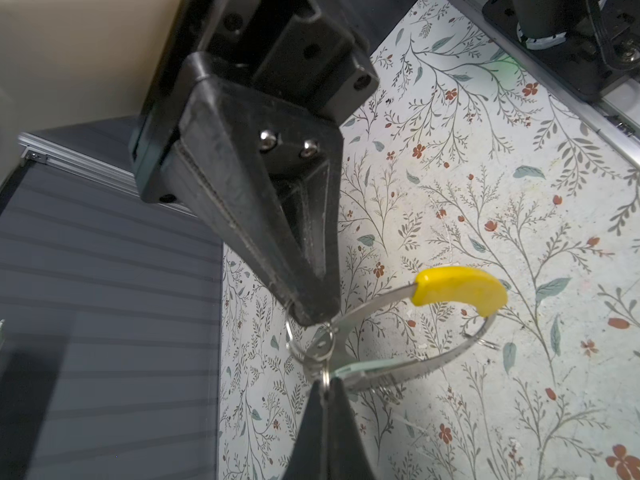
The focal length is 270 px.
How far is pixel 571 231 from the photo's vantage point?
0.23 meters

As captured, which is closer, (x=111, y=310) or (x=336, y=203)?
(x=336, y=203)

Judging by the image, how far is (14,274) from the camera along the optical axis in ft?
1.62

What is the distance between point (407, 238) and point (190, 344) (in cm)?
55.8

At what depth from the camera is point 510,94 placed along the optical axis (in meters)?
0.30

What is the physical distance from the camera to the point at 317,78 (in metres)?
0.10

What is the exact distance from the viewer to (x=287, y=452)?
404mm

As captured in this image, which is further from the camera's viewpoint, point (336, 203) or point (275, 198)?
point (336, 203)

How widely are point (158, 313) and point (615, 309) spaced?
29.02 inches

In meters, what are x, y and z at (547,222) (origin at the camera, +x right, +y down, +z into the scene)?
(0.211, -0.016, 0.244)

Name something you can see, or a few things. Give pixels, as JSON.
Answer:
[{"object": "small split ring", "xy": [318, 351]}, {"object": "keyring", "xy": [461, 290]}]

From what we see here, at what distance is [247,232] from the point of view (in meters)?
0.09

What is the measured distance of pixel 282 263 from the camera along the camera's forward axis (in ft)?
0.30

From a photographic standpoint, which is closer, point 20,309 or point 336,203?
point 336,203

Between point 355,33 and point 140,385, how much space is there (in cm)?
66.4

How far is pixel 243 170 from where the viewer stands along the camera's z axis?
0.278 feet

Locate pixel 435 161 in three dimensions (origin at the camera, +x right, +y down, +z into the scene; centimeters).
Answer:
(15.1, -9.6, 34.7)

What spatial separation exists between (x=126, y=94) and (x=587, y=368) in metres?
0.33
